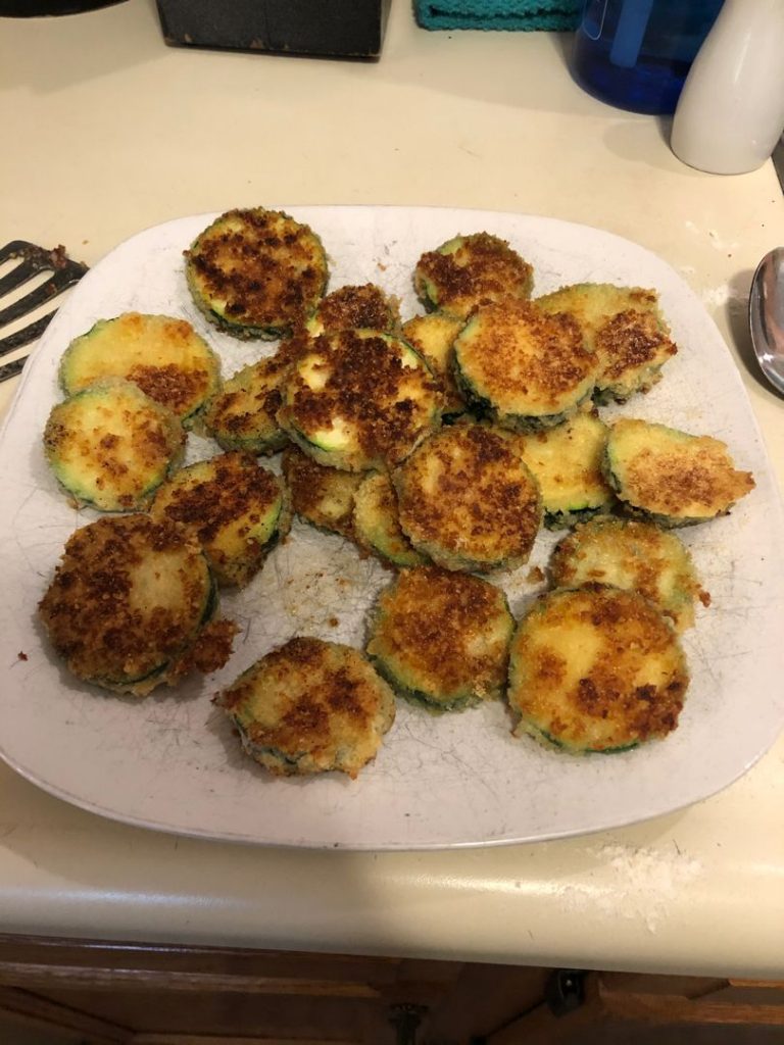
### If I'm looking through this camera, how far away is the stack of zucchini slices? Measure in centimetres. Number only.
39.2

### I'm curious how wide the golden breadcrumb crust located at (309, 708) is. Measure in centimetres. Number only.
5.4

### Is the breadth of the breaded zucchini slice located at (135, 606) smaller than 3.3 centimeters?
No.

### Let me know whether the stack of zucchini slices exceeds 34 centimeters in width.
No.

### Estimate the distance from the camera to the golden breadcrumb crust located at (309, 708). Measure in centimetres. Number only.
34.6

